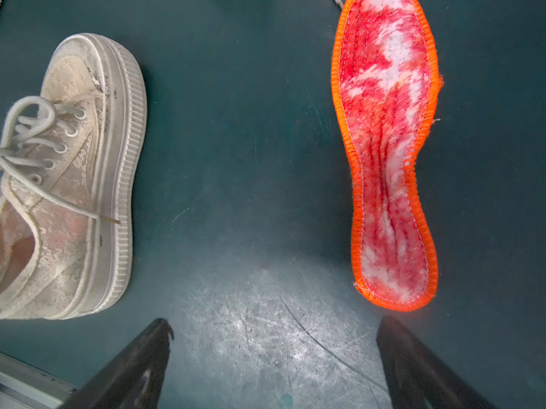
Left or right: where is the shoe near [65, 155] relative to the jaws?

Left, judging by the image.

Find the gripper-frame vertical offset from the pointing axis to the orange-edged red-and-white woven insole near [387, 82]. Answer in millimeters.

It's 80 millimeters up in the gripper's frame.

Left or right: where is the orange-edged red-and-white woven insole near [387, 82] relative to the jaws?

Right, judging by the image.

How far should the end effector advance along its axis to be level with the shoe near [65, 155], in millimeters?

Around 134 millimeters to go.

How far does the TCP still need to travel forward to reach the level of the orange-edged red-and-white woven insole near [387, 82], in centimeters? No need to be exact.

14 centimeters or so.

